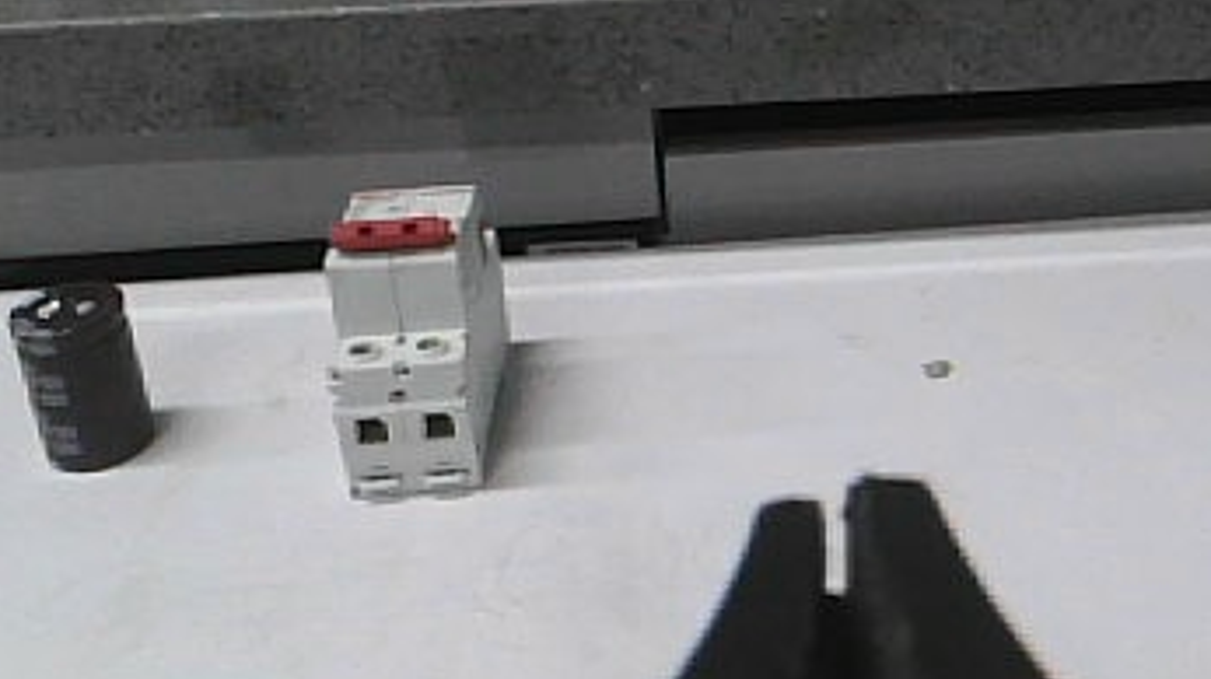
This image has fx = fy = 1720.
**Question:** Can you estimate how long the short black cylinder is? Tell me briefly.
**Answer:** It comes to about 5cm.

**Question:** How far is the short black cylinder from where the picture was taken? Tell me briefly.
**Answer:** 47cm from the camera.

